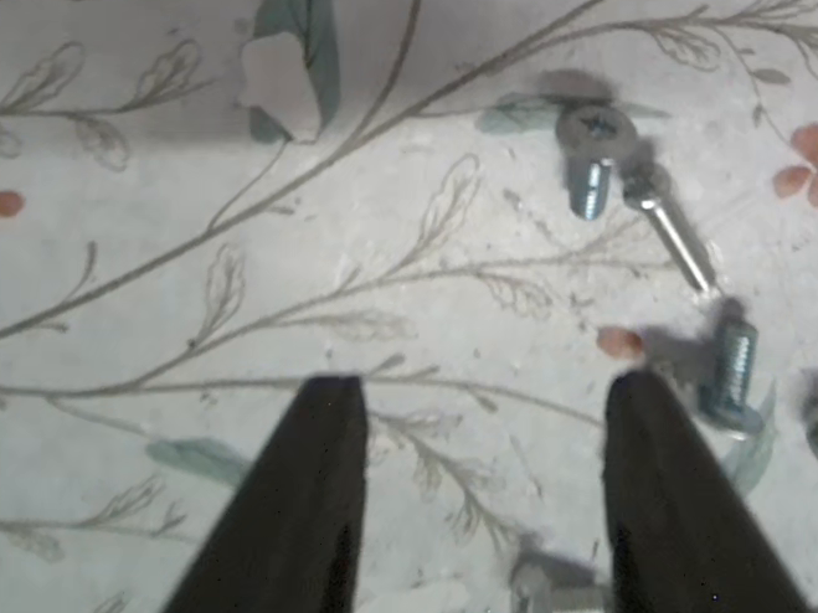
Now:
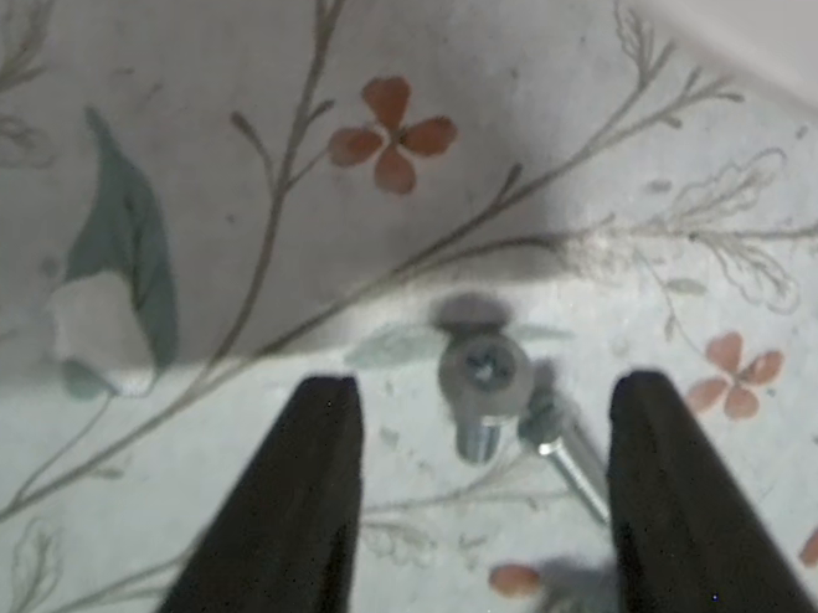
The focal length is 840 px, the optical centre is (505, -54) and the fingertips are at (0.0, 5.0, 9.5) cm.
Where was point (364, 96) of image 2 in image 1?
out of view
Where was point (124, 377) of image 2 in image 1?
[297, 126]
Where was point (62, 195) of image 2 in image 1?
out of view
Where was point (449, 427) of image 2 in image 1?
[564, 191]
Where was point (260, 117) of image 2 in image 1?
out of view
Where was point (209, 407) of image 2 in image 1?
[363, 158]
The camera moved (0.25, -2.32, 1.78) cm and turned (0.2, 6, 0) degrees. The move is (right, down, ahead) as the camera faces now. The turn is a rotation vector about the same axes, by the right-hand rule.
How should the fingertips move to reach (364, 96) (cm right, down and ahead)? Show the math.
In image 1: out of view, so can't triangulate
Depth by eye ≈ 9.5 cm
Right of the camera = (x − centre x) × depth ÷ focal length = (364 − 505) × 9.5 ÷ 840 = -1.6 cm
Down from the camera = (y − centre y) × depth ÷ focal length = (96 − (-54)) × 9.5 ÷ 840 = 1.7 cm
From the fingertips = (right, down, depth) − fingertips = (-1.6, 1.7, 9.5) − (0.0, 5.0, 9.5) = (-1.6, -3.3, 0.0) cm
Between the fingers? no
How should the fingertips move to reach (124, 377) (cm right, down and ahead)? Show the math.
In image 1: (297, 126)
Lens distortion: small
Without the rotation = (297, 126) rotated by (-0.2, -6, 0) degrees = (201, 135)
Disparity in y = 135 − 377 = -242 px
Pixels from centre = 135 − (-54) = 189 px
Depth = (focal length × move down − pixels from centre × move ahead) ÷ disparity = (840 × (-2.32) − 189 × 1.78) ÷ (-242) = (-1948.8 − 336.42) ÷ (-242) = -2285.22 ÷ (-242) = 9.4 cm
Right of the camera ≈ -4.3 cm
Down from the camera ≈ 4.6 cm
From the fingertips = (right, down, depth) − fingertips = (-4.3, 4.6, 9.4) − (0.0, 5.0, 9.5) = (-4.3, -0.4, -0.1) cm
Between the fingers? maybe
